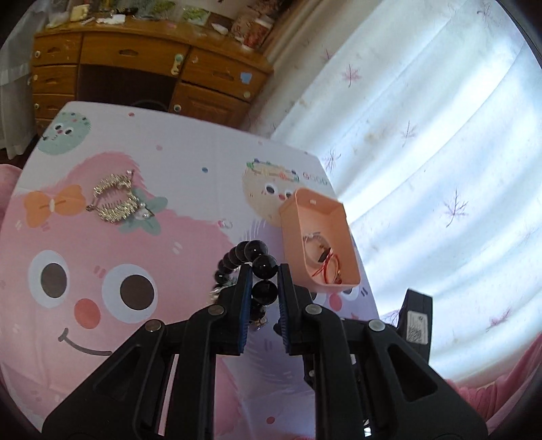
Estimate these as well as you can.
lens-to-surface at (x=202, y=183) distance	32.9 centimeters
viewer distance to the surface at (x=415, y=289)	31.8 centimeters
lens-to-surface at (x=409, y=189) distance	34.0 centimeters
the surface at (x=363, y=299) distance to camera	38.0 centimeters
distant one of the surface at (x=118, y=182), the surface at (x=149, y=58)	The surface at (x=149, y=58)
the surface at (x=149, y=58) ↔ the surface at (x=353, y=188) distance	87.0 centimeters
